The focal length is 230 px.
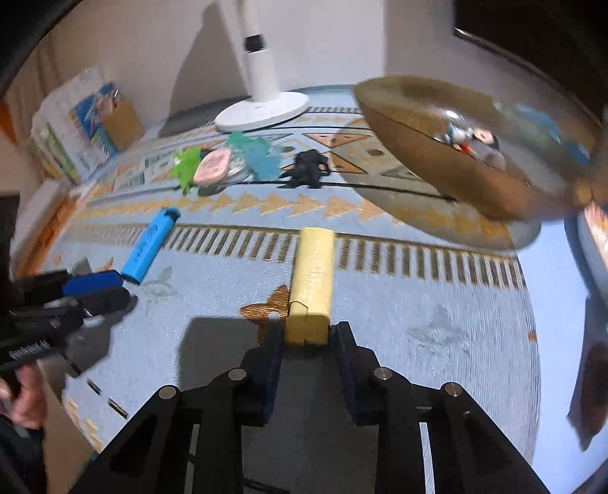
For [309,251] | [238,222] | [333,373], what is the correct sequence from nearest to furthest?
[333,373]
[309,251]
[238,222]

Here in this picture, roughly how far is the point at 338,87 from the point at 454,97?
206 mm

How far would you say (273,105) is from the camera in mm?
300

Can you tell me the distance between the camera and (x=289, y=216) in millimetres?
188

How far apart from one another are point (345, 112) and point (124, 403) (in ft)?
1.373

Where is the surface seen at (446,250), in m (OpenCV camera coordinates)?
(0.103, -0.012, 0.149)

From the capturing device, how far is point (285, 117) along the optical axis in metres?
0.280

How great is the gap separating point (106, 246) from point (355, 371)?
28.9 centimetres

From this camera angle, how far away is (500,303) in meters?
0.120

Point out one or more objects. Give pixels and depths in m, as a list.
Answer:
- yellow bar (311, 281): 0.140 m
- gold bowl (448, 151): 0.112 m

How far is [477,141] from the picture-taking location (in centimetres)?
18.7

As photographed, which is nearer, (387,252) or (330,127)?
(387,252)

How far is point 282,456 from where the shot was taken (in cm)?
9.5

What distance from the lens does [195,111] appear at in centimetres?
39.1

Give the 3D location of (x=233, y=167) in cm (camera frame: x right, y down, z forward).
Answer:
(-7.6, -10.7, 22.7)

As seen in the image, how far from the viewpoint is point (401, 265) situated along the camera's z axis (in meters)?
0.149

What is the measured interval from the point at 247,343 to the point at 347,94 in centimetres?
40.0

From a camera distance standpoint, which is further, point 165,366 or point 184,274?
point 184,274
